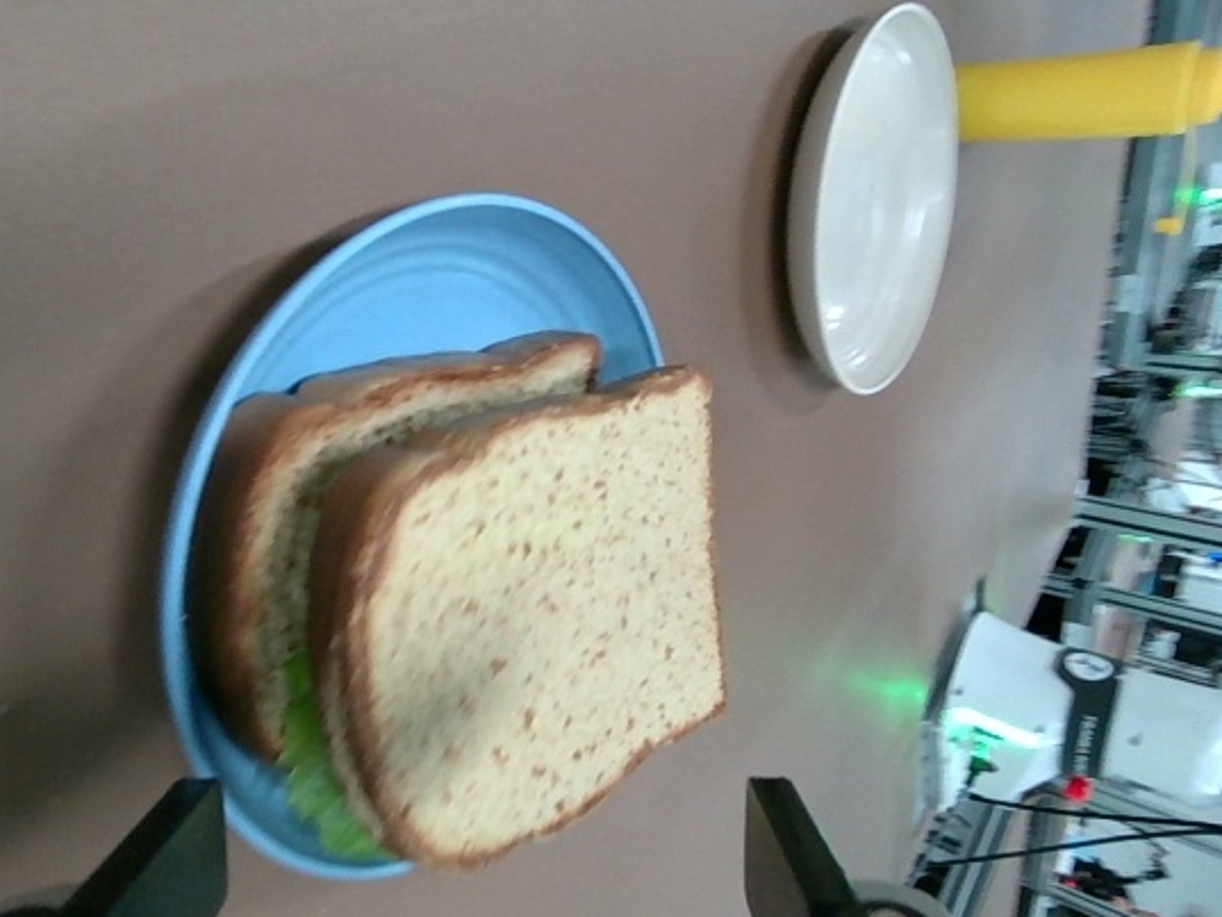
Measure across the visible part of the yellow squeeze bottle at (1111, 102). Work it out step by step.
Actual size ≈ 4.7 cm
Edge pixels: (1107, 54), (1115, 135)
Size in the image = √((1115 − 1107)² + (135 − 54)²) = 81 px
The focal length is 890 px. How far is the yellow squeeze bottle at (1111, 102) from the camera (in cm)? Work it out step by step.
Distance from the camera = focal length × actual size ÷ size in the image = 890 × 4.7 ÷ 81 = 51.6 cm
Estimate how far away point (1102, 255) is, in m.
1.204
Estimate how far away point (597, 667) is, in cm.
24.6
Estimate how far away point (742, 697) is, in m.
0.507
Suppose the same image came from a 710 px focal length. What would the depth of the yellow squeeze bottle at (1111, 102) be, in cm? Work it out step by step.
Distance from the camera = focal length × actual size ÷ size in the image = 710 × 4.7 ÷ 81 = 41.2 cm
